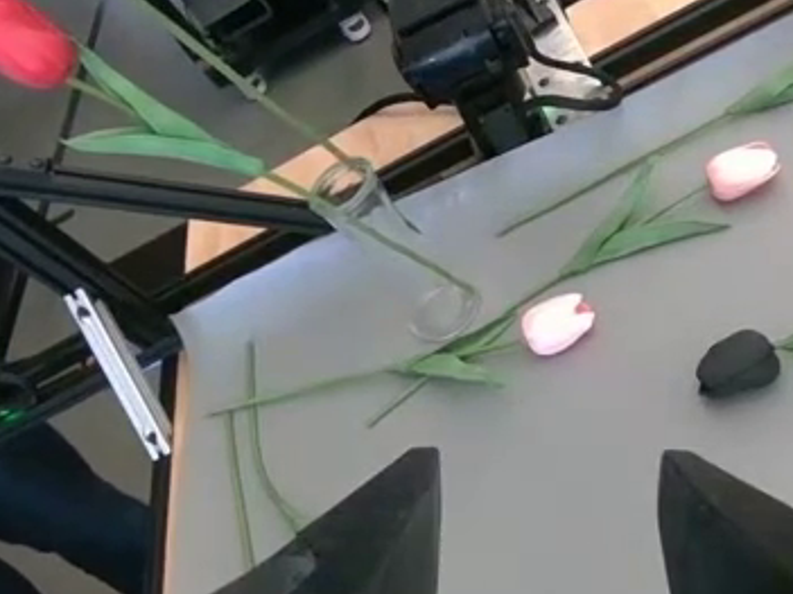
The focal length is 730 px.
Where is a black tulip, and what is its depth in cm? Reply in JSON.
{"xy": [737, 369], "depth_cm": 40.6}
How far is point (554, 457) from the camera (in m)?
0.450
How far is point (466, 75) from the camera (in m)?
0.514
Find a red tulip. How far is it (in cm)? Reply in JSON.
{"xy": [14, 37], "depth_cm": 31.9}
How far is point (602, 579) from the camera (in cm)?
39.9
